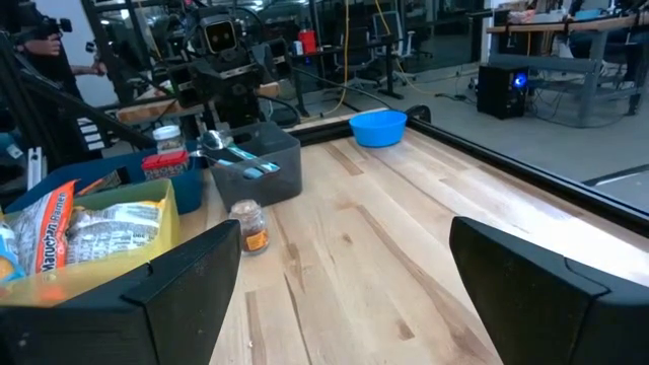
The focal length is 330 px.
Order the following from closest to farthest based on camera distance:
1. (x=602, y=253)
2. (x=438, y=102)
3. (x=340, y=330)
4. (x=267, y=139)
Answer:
(x=340, y=330) → (x=602, y=253) → (x=267, y=139) → (x=438, y=102)

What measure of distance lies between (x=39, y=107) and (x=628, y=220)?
0.888 m

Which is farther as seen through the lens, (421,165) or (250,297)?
(421,165)

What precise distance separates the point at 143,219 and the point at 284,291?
16.0 cm

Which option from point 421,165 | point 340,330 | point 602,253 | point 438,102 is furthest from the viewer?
point 438,102

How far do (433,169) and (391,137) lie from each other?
0.468 feet

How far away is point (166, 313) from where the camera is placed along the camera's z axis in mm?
64

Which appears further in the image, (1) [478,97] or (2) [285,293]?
(1) [478,97]

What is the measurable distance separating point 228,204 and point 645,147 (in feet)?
9.965

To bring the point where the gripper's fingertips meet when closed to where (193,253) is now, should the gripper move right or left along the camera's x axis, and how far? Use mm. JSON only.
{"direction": "left", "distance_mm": 42}

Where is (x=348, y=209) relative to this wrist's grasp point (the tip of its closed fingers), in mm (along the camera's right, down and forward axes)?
(26, 21, 357)

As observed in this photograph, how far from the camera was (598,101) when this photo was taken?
330.4cm

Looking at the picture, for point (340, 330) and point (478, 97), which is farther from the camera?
point (478, 97)

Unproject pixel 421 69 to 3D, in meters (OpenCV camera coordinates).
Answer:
(1.414, -1.591, 4.704)

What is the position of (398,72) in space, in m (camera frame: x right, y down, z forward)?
(1.051, -1.505, 4.579)

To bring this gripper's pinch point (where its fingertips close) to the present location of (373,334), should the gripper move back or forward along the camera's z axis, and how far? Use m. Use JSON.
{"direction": "forward", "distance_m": 0.169}

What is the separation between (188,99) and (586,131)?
324.9cm

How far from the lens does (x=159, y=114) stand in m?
1.590

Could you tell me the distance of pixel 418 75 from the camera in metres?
4.641

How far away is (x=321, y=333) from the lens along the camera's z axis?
0.935ft

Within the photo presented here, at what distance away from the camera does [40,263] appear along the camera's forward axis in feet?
0.991

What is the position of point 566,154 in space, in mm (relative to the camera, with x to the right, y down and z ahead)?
(1761, -190, 2360)

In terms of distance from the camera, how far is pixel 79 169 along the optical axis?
22.83 inches

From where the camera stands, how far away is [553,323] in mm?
71

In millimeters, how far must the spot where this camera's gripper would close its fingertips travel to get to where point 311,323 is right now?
217

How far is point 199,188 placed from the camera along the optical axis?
538mm

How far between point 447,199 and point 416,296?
0.627 ft
